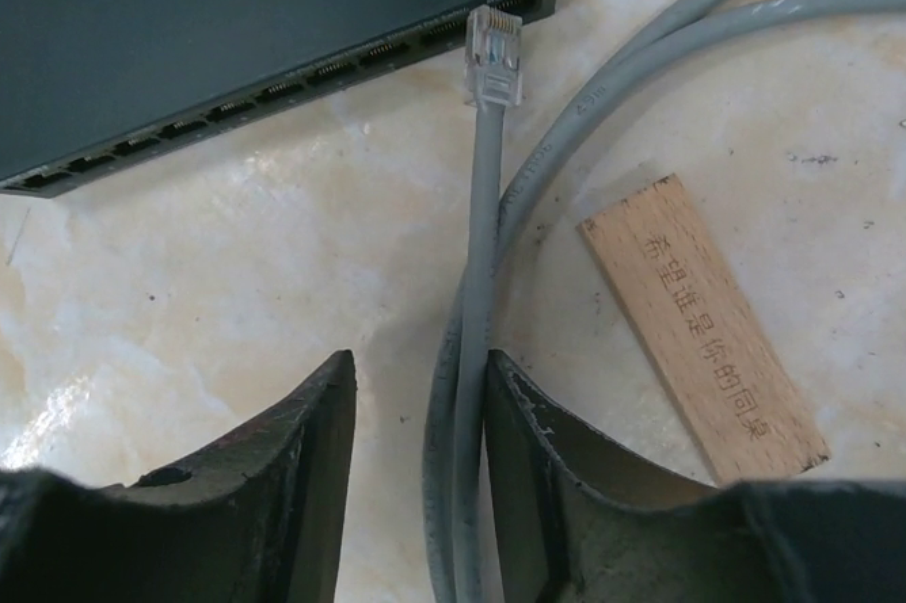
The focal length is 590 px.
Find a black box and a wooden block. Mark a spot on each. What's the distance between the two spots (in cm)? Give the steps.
Black box: pixel (117, 53), depth ≈ 14.7 cm
Wooden block: pixel (741, 405), depth ≈ 13.4 cm
Gap in the image plane ≈ 17.4 cm
Depth gap = 14.7 - 13.4 = 1.3 cm
Total distance = sqrt(gap in the image plane^2 + depth gap^2) = sqrt(17.4^2 + 1.3^2) = 17.4 cm
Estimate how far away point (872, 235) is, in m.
0.14
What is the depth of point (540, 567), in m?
0.07
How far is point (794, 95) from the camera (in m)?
0.14
